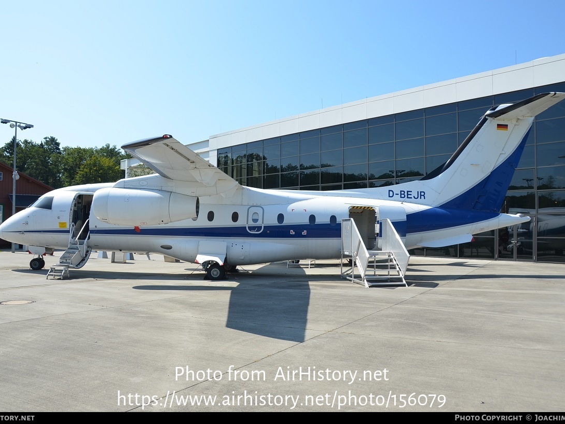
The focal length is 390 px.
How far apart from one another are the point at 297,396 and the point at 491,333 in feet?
14.1

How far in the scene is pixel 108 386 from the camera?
4352mm

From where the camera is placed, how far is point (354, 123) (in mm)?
27573

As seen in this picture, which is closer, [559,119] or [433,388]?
[433,388]

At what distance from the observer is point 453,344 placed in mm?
6072

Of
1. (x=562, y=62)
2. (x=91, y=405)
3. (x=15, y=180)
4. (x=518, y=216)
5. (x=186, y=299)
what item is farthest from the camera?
(x=15, y=180)

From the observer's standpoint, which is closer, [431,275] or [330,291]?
[330,291]

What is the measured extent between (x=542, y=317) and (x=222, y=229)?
33.8 feet

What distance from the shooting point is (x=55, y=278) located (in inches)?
556

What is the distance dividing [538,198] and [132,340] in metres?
22.4

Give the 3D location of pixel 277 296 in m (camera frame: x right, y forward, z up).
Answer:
(-0.13, 10.59, -2.30)

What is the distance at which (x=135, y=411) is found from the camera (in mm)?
3778

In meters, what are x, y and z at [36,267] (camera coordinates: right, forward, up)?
(-10.42, 16.46, -2.35)

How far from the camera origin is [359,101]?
2729cm

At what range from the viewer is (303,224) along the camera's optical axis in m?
14.9

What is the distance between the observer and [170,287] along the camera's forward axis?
40.3 feet

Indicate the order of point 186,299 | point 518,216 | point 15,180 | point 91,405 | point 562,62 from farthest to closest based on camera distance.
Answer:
point 15,180 > point 562,62 > point 518,216 > point 186,299 > point 91,405

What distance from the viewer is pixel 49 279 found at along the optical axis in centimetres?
1391

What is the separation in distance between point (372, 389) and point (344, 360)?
97 centimetres

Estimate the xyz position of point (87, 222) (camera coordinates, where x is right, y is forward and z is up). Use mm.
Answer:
(-7778, 15578, -436)

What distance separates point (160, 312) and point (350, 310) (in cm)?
413

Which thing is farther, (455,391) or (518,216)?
(518,216)

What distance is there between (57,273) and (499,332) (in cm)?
1415
